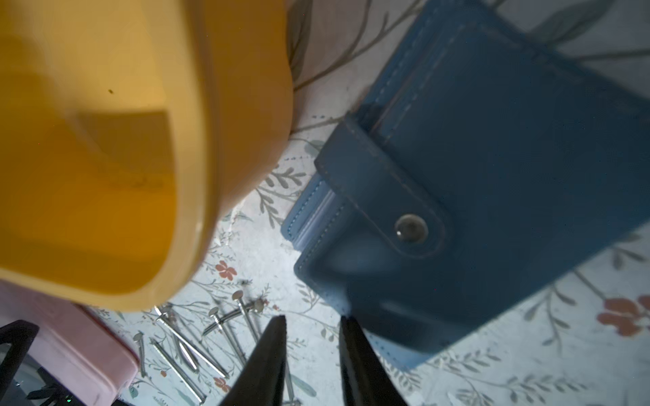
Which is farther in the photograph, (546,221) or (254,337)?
(254,337)

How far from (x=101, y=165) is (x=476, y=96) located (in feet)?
0.600

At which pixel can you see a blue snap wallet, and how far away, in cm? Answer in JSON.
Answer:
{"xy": [493, 175], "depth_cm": 6.4}

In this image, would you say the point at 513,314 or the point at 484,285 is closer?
the point at 484,285

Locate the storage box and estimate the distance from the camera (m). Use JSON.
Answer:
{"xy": [106, 140], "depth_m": 0.129}

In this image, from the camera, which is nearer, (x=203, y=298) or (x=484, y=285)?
(x=484, y=285)

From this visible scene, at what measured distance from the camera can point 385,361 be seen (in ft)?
0.420

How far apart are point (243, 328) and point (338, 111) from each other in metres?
0.147

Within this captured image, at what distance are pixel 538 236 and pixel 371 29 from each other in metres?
0.078

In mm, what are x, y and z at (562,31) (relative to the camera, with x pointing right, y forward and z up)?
(69, 63, 43)

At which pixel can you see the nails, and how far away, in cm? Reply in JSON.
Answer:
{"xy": [194, 348], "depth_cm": 18.1}

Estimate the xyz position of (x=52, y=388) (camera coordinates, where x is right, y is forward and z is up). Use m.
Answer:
(-0.401, 0.347, -0.271)

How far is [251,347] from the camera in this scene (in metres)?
0.164

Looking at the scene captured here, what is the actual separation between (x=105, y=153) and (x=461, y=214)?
0.182 m

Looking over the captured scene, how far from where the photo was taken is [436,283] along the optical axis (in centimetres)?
7.9

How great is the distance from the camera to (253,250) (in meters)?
0.129

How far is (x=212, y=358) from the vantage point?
187 millimetres

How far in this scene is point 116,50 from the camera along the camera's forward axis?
0.106m

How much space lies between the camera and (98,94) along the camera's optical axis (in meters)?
0.119

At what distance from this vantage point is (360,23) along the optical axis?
7.6 cm
